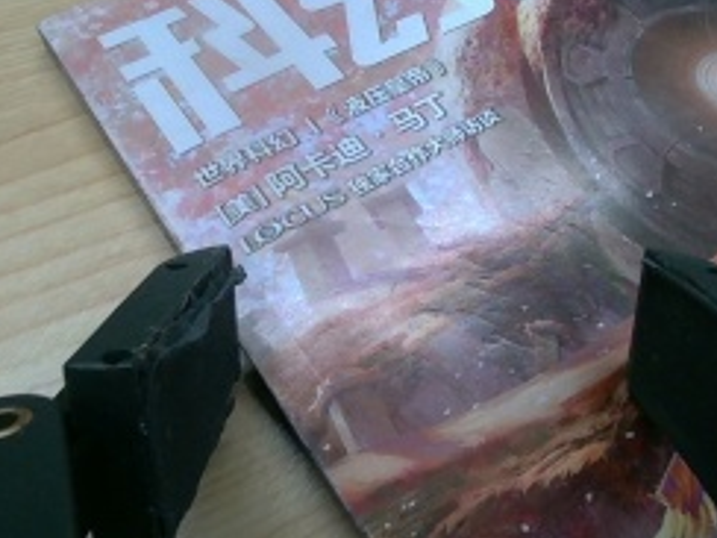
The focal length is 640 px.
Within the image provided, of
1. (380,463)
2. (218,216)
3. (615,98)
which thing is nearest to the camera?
(380,463)

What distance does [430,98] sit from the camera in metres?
0.13

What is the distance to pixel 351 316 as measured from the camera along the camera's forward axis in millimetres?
96

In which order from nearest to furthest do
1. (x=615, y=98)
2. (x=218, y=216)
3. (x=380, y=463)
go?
(x=380, y=463) → (x=218, y=216) → (x=615, y=98)

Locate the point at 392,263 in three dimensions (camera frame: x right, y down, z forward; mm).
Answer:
(5, -1, 101)

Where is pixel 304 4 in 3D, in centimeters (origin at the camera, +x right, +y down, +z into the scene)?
(-1.3, -6.2, 14.7)

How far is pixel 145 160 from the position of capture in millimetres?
122

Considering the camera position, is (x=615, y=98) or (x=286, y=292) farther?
(x=615, y=98)

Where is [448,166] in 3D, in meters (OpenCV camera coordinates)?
(0.016, -0.019, 0.114)

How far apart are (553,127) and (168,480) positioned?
9.4 centimetres

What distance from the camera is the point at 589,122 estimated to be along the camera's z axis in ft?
0.41

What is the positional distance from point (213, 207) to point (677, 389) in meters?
0.07

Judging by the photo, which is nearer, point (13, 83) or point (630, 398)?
point (630, 398)

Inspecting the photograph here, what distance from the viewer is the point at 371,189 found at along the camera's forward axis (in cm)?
11.0

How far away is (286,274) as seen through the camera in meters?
0.10

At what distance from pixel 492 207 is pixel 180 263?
0.05 metres

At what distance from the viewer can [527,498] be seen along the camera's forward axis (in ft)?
0.27

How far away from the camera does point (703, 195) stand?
0.370 ft

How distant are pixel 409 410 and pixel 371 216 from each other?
34mm

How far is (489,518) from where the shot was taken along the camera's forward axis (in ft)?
0.27

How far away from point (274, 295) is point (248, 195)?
2.0 cm

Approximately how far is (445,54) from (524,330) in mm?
70

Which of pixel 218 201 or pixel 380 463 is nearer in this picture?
pixel 380 463
